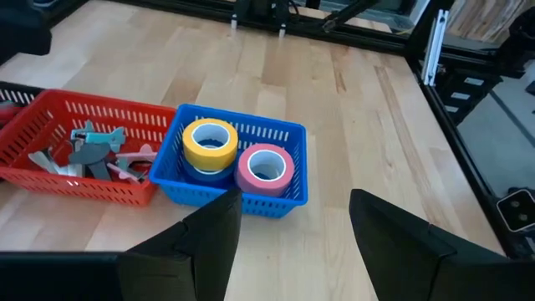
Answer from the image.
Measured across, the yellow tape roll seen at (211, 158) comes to 58 millimeters.
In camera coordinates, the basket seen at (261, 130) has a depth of 339 millimeters.
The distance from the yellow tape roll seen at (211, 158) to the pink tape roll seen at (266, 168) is 63 millimeters.
